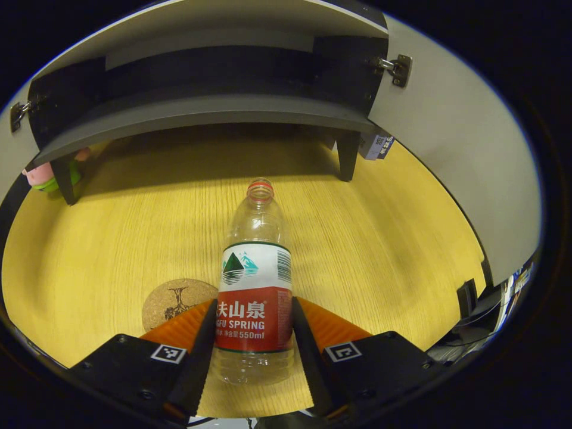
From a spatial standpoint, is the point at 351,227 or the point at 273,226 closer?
the point at 273,226

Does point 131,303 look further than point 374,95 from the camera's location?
No

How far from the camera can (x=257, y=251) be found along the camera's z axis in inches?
4.96

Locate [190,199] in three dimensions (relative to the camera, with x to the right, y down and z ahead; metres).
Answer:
(-0.116, -0.022, 0.212)

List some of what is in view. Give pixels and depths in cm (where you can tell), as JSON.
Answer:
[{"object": "round cork coaster", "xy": [175, 301]}, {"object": "clear plastic bottle", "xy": [256, 263]}, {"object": "wooden table", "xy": [386, 238], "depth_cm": 24.7}]

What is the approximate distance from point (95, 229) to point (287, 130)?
0.40 meters

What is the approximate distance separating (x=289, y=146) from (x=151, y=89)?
0.885 feet

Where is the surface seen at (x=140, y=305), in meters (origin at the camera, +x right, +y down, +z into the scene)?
(-0.131, 0.099, 0.120)

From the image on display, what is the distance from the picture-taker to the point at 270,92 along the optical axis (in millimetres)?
201

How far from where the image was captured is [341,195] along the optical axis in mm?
279

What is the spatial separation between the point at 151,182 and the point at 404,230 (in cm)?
39.1

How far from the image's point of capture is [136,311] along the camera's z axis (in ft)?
0.38

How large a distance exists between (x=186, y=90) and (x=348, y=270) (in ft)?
1.07

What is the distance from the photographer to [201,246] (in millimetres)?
178

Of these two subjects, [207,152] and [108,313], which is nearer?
[108,313]

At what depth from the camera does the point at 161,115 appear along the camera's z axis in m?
0.12

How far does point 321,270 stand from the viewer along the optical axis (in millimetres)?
194

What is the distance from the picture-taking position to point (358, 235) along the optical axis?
23.8cm
